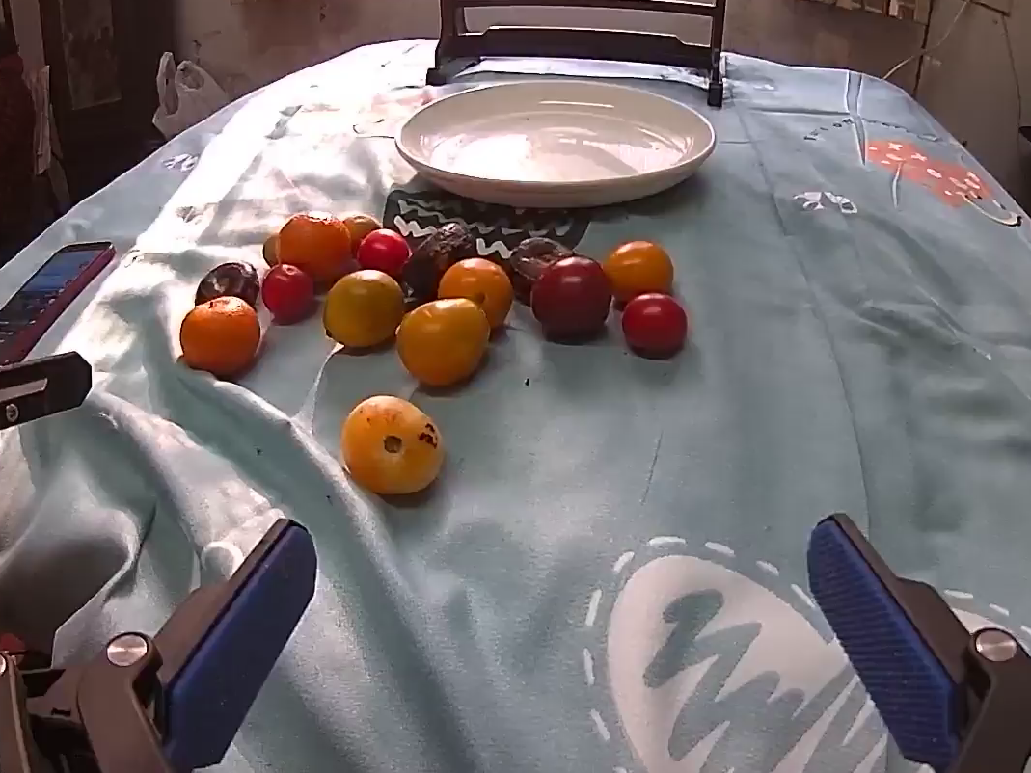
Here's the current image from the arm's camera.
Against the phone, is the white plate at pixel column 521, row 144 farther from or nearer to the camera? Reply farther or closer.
farther
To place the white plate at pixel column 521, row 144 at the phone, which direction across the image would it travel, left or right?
left
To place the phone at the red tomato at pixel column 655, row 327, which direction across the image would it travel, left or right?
right
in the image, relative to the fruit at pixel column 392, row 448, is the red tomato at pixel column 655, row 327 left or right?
right
